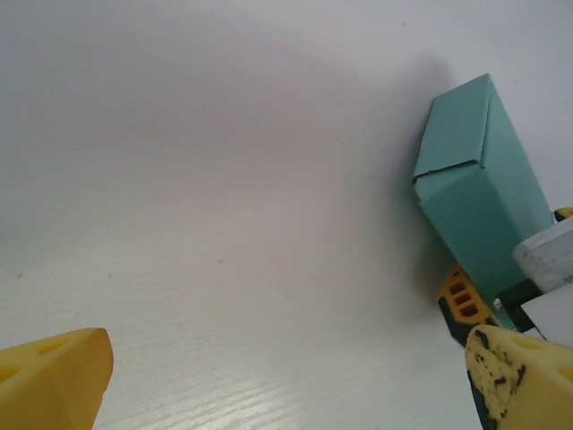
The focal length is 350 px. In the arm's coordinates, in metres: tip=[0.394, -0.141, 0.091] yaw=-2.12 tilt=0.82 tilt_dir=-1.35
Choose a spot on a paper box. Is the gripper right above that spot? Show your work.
Paper box: at (479, 179)
Going straight down, the gripper lands at: (182, 304)
Offset right in the image ≈ 0.149 m
Offset up in the image ≈ 0.063 m
Image right, in the arm's axes = (cos(yaw), sin(yaw)) = (cos(-2.12), sin(-2.12)) = (-0.522, -0.853)
Image up, in the arm's axes = (-sin(yaw), cos(yaw)) = (0.853, -0.522)
Move = offset right × image right + offset up × image up = 0.149 × (-0.522, -0.853) + 0.063 × (0.853, -0.522) = (-0.024, -0.160) m
New position = tip + move = (0.394, -0.141) + (-0.024, -0.160) = (0.370, -0.301) m
Distance to move = √((-0.024)² + (-0.160)²) = 0.162 m
Lined up (within 0.02 m)? 0.162 ≥ 0.02, so no
